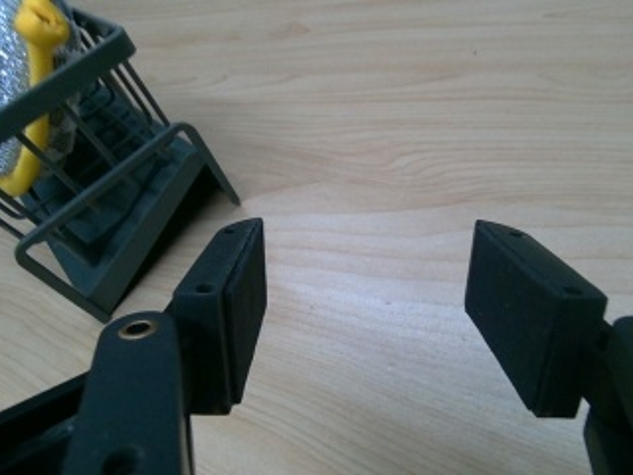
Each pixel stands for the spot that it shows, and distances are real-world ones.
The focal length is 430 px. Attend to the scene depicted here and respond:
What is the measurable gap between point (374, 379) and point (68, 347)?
15.6 centimetres

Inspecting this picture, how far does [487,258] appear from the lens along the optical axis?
0.306ft

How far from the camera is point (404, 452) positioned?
0.477 feet

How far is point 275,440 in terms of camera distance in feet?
0.530

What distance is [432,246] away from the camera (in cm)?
18.8

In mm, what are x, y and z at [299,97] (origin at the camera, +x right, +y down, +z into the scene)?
(-11, -93, 288)

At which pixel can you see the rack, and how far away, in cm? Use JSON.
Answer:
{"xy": [84, 198], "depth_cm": 18.0}

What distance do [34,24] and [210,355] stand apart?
0.153 meters

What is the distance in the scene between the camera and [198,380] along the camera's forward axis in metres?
0.076

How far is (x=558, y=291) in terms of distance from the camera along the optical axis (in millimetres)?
70

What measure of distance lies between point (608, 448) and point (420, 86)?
23.0cm

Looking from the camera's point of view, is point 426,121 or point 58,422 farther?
point 426,121

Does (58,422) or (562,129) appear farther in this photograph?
(562,129)

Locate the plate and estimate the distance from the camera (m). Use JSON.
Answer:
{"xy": [0, 82], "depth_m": 0.198}

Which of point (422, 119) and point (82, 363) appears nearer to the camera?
point (82, 363)

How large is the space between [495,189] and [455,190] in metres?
0.018

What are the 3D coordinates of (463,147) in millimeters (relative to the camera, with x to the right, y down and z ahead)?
(75, -46, 217)

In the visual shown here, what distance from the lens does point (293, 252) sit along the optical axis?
210mm

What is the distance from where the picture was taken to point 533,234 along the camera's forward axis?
177 mm
